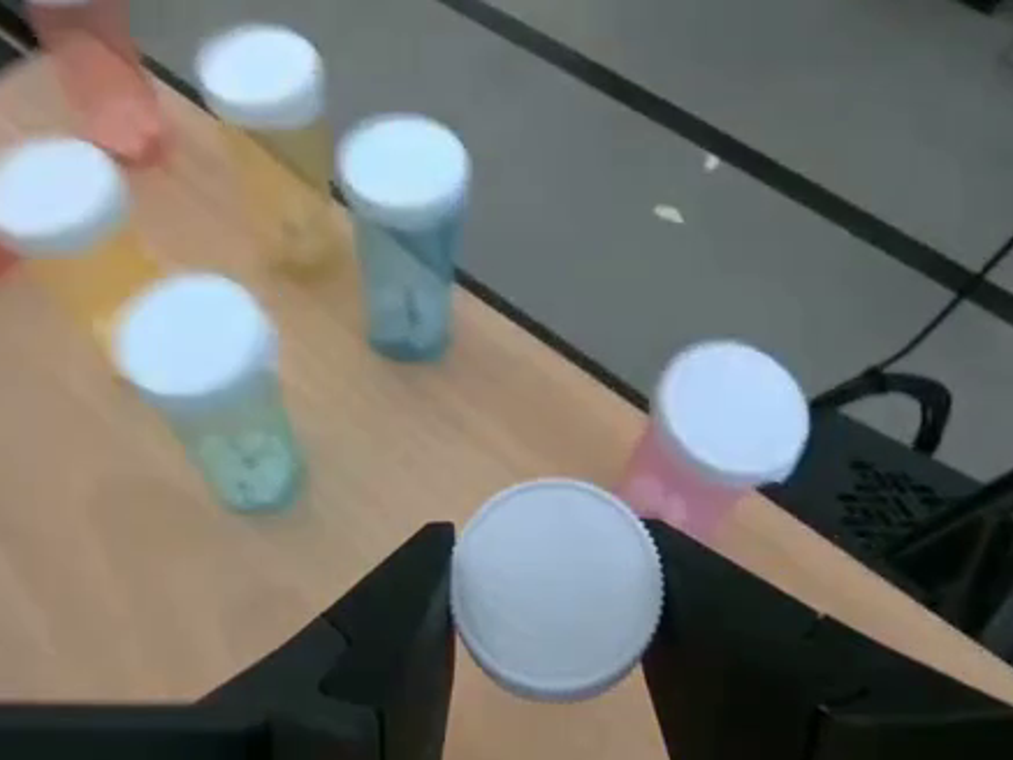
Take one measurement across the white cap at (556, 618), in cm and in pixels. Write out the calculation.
Physical size ≈ 2.7 cm
Edges: (556, 480), (556, 698)
Size in pixels = 698 − 480 = 218 px
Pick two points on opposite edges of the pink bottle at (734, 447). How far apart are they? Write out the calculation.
Physical size ≈ 2.6 cm
Edges: (653, 412), (791, 472)
Size in pixels = √((791 − 653)² + (472 − 412)²) = 150 px
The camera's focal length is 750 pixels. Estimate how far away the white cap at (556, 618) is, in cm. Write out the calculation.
Distance = focal length × physical size / size in pixels = 750 × 2.7 / 218 = 9.3 cm
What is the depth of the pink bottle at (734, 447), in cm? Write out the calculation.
Distance = focal length × physical size / size in pixels = 750 × 2.6 / 150 = 13.0 cm
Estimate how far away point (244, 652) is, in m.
0.17
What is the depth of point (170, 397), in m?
0.13
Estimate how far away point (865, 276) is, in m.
1.39
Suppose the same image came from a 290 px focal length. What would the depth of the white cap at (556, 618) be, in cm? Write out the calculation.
Distance = focal length × physical size / size in pixels = 290 × 2.7 / 218 = 3.6 cm
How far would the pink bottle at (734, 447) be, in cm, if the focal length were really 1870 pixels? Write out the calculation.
Distance = focal length × physical size / size in pixels = 1870 × 2.6 / 150 = 32.4 cm
